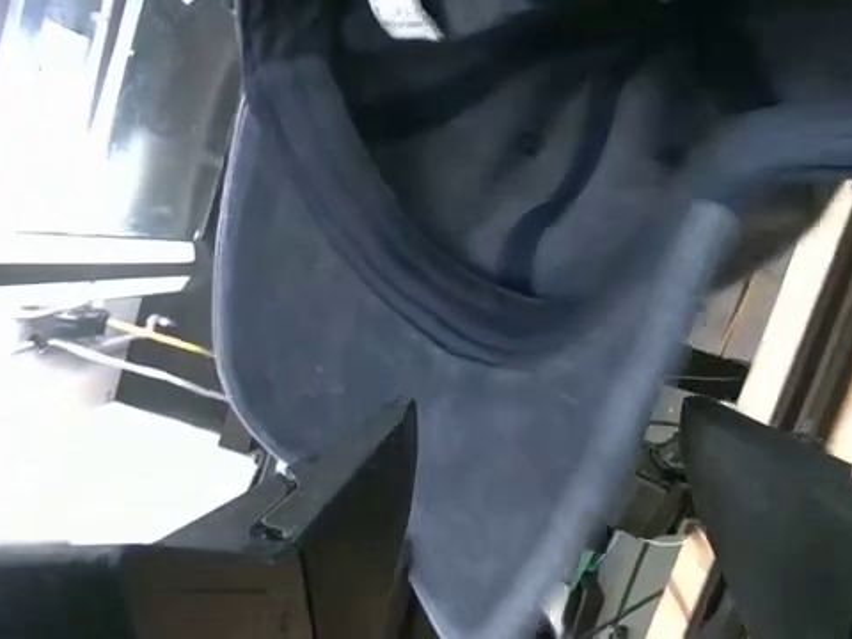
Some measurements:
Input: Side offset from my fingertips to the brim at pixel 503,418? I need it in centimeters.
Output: 1.1 cm to the left, approximately.
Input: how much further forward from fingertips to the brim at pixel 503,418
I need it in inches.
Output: Around 1.5 in to go.
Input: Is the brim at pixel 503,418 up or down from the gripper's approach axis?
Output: Move the gripper down.
